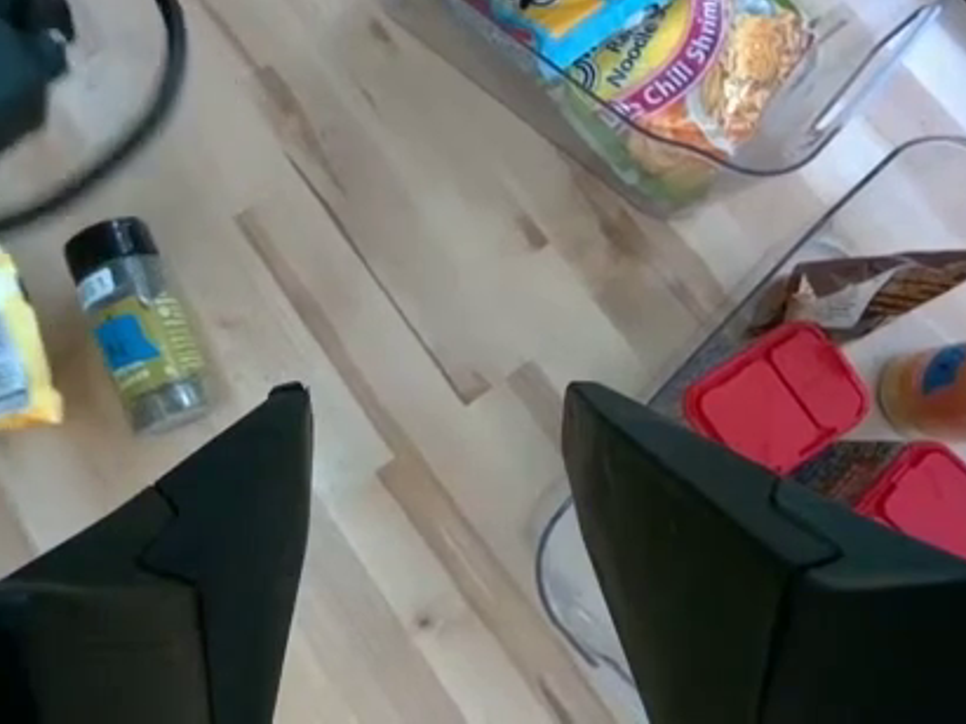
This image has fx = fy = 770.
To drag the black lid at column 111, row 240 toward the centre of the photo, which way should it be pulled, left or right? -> right
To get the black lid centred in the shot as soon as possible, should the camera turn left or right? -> left
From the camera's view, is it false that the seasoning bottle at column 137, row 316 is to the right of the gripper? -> yes
